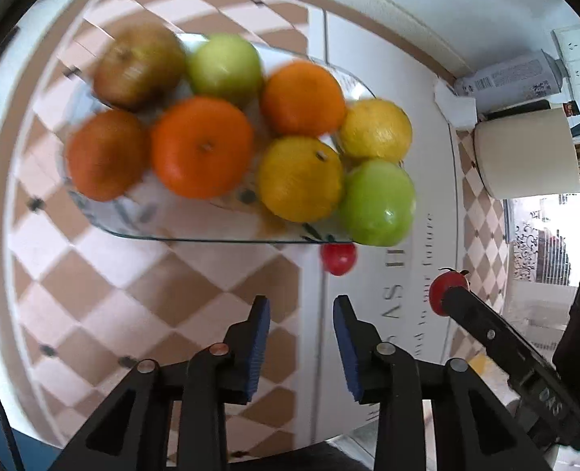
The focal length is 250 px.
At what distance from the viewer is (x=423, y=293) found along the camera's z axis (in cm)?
26.7

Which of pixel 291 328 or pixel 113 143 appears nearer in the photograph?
pixel 113 143

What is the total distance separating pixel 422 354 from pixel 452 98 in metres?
0.404

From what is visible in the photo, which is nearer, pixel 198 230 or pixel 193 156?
pixel 193 156

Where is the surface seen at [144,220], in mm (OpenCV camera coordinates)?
(-103, -11, 154)

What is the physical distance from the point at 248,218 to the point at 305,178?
5.8 centimetres

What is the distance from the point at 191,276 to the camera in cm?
16.7

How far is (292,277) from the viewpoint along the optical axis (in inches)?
7.83

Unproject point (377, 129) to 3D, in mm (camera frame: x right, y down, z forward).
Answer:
(66, -81, 167)

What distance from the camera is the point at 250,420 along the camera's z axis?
0.181 m

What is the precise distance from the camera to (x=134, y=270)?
0.151 meters

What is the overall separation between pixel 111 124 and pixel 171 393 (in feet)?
0.431

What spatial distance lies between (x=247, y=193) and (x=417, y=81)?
1.023 feet

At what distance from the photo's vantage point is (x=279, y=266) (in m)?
0.195

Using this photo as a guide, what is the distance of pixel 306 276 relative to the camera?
204 millimetres

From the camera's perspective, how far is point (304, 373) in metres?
0.203

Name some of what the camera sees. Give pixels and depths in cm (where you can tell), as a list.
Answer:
- green apple (378,202): 15.6 cm
- tablecloth (145,286): 15.4 cm
- glass fruit bowl (109,221)
